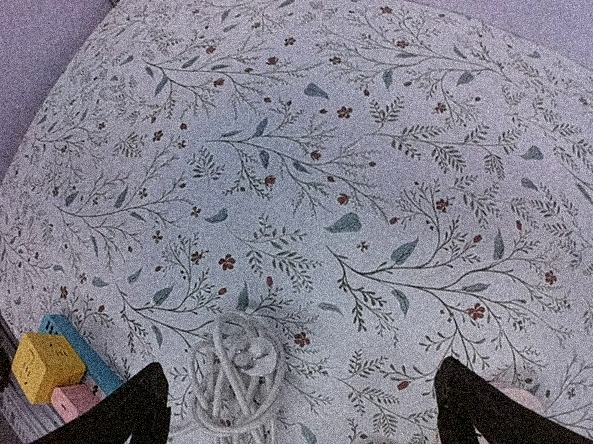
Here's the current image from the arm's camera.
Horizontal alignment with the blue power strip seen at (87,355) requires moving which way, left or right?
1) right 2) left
2)
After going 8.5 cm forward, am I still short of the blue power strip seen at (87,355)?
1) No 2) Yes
2)
